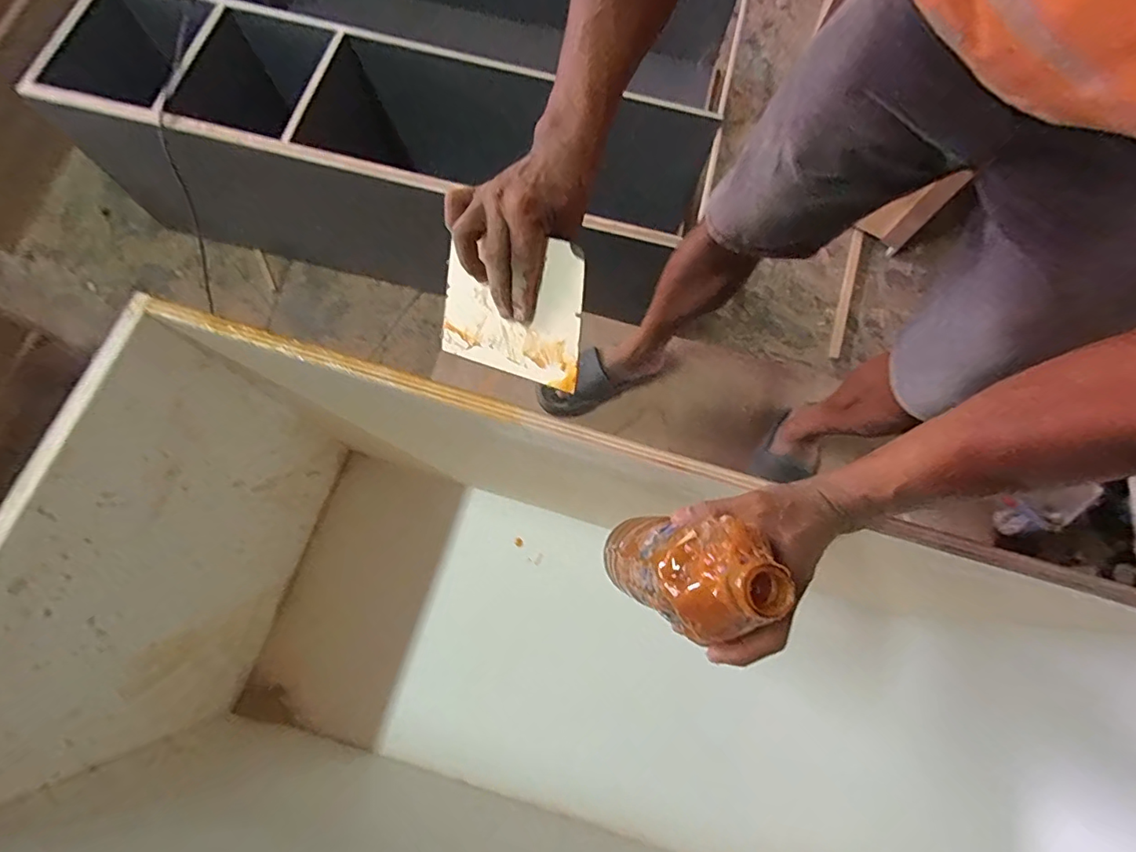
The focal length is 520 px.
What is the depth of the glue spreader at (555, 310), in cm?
44.5
